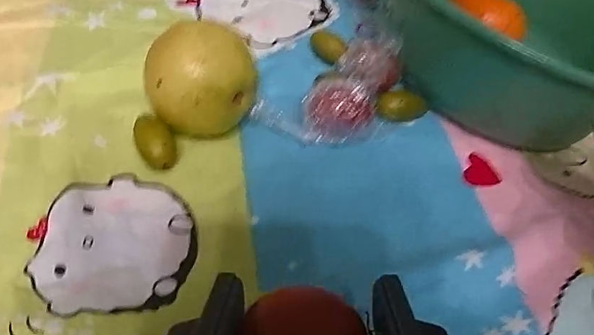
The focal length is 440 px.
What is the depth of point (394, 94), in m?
0.24
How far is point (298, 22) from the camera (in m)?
0.30
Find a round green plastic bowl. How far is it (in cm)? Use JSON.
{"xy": [536, 93], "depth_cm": 20.7}
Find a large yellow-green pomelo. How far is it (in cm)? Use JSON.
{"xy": [198, 67], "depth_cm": 18.6}
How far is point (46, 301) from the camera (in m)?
0.14
